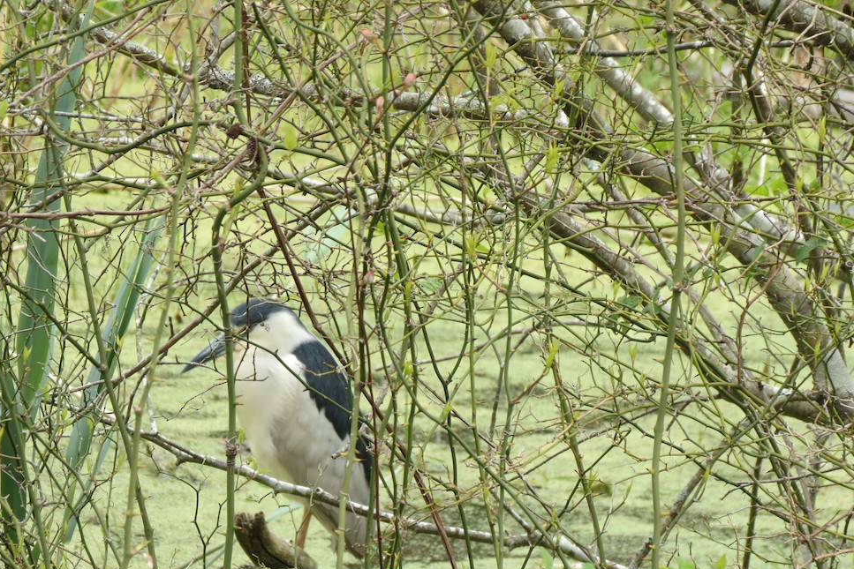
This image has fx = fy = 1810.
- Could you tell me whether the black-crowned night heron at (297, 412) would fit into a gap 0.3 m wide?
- Yes.
